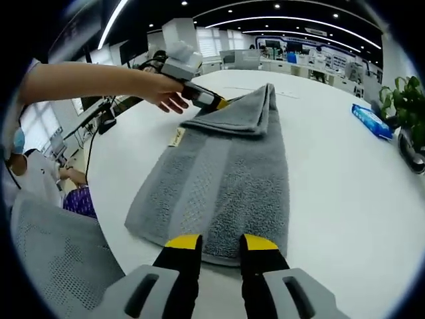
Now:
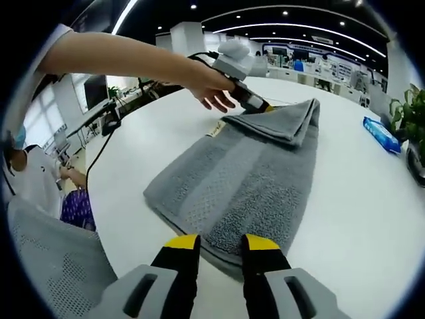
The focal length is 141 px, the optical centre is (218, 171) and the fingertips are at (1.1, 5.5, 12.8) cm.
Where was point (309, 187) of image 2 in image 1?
[287, 172]
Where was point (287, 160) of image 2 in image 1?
[258, 150]
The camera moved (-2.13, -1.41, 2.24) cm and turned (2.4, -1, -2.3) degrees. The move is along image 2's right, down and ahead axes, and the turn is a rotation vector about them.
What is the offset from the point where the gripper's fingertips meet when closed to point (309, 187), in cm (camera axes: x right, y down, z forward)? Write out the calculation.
Same point in image 1: (287, 172)
Lens distortion: too large to triangulate
Estimated depth ≈ 13.8 cm
Right of the camera ≈ 10.4 cm
Down from the camera ≈ 1.9 cm
From the fingertips = (right, down, depth) − fingertips = (10.4, 1.9, 13.8) − (1.1, 5.5, 12.8) = (9.3, -3.6, 1.0) cm
Would the fingertips close on that exact spot? no
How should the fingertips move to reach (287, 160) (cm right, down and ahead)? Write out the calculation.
Same point in image 1: (258, 150)
Lens distortion: too large to triangulate
Estimated depth ≈ 16.9 cm
Right of the camera ≈ 9.0 cm
Down from the camera ≈ -1.4 cm
From the fingertips = (right, down, depth) − fingertips = (9.0, -1.4, 16.9) − (1.1, 5.5, 12.8) = (7.9, -6.9, 4.1) cm
Would the fingertips close on that exact spot? no
